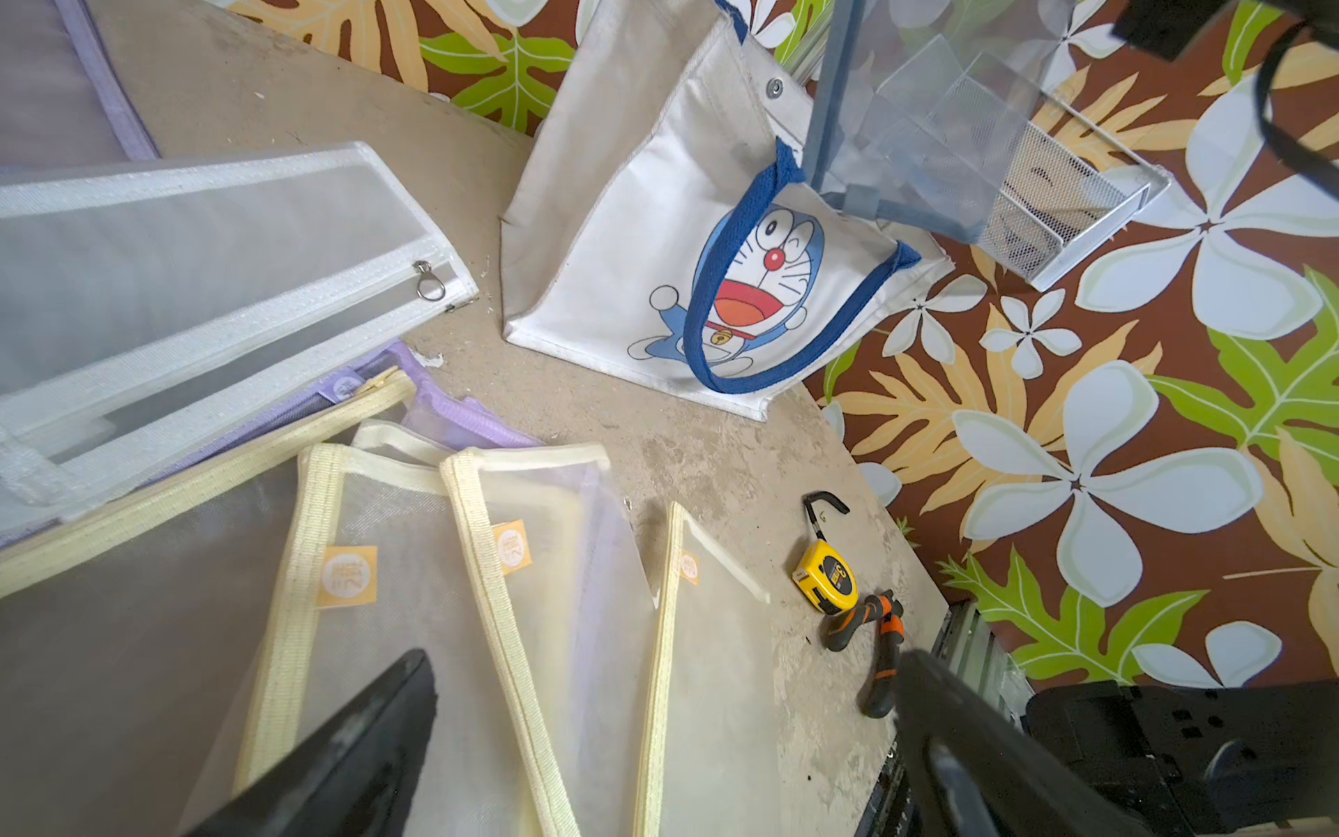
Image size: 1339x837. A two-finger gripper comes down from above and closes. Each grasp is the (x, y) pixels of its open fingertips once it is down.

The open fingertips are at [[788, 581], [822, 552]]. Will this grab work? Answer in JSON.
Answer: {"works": true}

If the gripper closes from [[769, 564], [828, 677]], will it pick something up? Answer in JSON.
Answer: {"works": false, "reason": "misses"}

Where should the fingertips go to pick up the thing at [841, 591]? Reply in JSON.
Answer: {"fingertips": [[796, 548], [856, 637]]}

